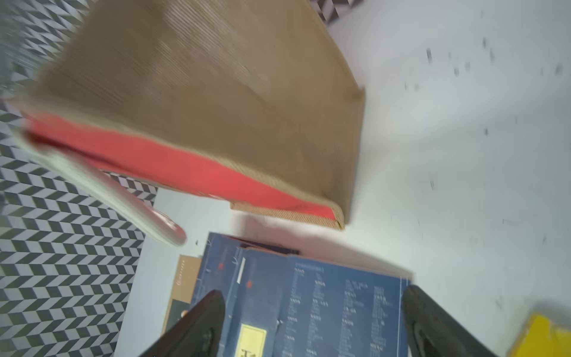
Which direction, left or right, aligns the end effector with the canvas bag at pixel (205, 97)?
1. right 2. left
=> 2
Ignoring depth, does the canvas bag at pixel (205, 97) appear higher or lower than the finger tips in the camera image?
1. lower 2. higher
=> 2
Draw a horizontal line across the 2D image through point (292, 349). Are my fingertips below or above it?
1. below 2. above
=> 2
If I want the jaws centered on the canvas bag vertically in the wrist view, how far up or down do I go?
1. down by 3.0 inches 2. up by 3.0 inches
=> 2
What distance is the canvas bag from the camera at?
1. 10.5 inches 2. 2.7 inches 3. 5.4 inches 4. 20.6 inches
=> 3
